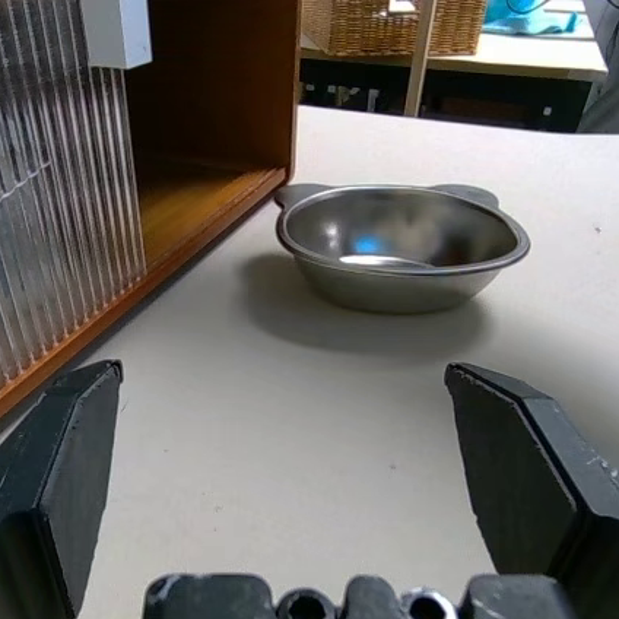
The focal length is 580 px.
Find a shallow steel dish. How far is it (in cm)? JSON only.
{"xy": [403, 241], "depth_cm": 38.4}
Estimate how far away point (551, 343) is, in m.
0.318
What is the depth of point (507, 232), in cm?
33.9
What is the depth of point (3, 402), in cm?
26.1
